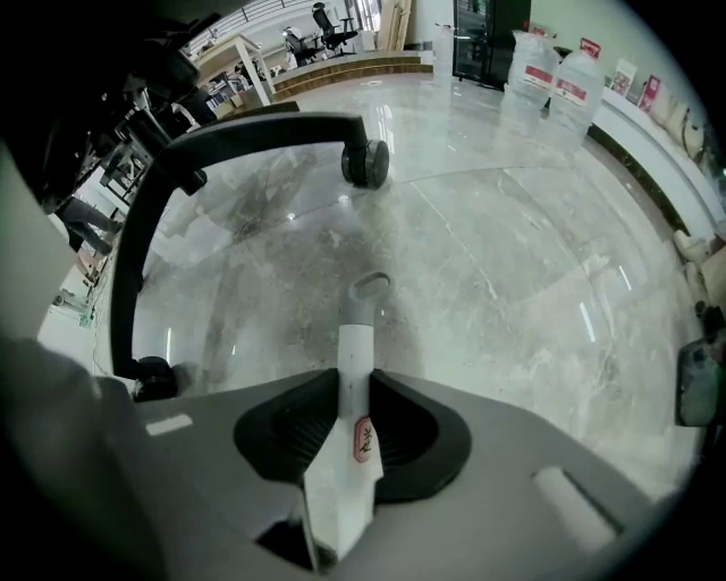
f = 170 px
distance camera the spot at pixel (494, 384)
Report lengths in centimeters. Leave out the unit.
11.4

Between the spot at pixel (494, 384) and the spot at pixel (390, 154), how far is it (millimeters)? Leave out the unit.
359

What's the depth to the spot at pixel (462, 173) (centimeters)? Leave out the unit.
21.7

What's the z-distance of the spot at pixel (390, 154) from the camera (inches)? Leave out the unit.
10.3

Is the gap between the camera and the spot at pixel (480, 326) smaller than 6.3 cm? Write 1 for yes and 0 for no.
0

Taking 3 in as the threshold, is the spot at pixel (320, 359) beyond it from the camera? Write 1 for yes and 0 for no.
1

